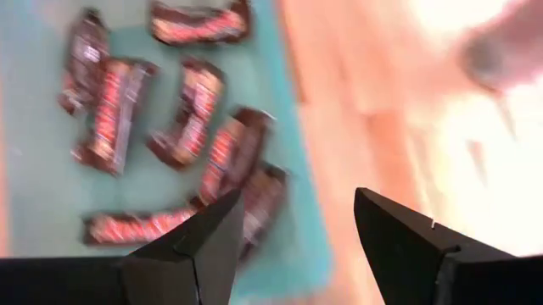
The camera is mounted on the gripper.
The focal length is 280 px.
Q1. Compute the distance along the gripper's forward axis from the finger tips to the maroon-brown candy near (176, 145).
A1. 10.8 cm from the fingertips.

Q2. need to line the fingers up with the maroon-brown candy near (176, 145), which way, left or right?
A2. Pretty sure it's left.

